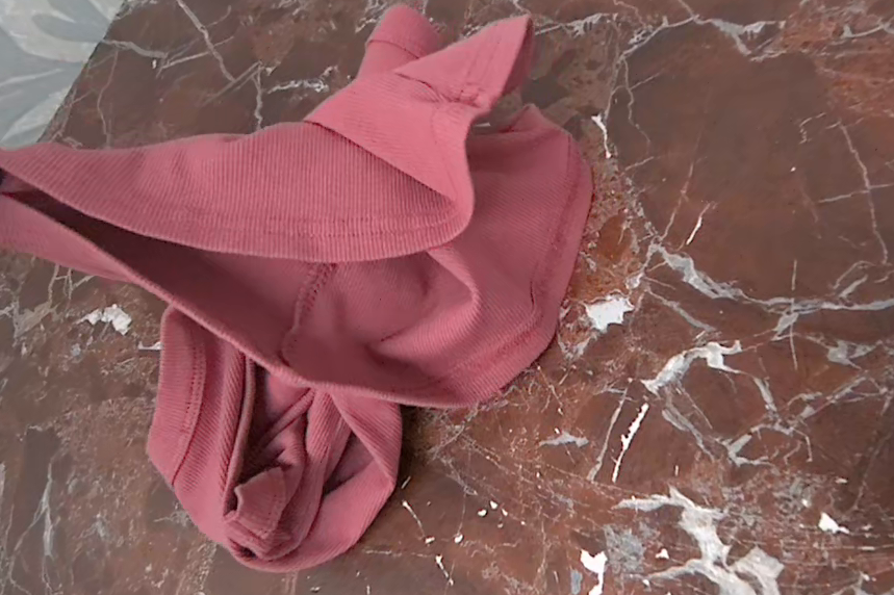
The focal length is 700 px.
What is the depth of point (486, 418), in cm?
32.4
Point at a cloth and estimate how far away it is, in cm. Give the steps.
Pixel: (356, 248)
Endpoints: (246, 135), (364, 531)
Apparent size = √((364 - 246)² + (531 - 135)²) = 413 px
Actual size ≈ 17.0 cm
Depth = focal length · actual size / apparent size = 700 · 17.0 / 413 = 28.8 cm
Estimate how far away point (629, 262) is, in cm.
32.5
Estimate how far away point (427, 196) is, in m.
0.281
